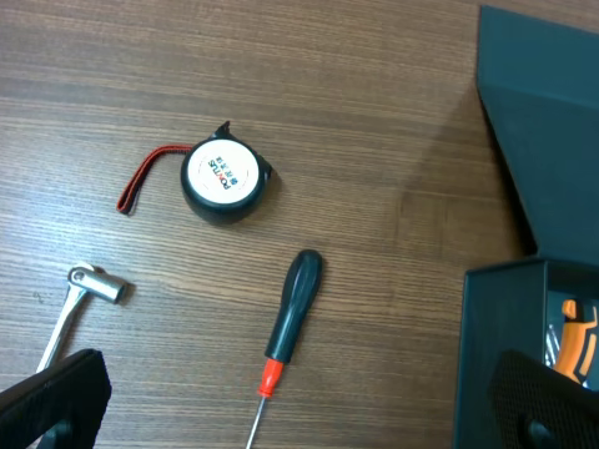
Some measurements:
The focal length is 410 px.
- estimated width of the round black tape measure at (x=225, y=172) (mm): 53
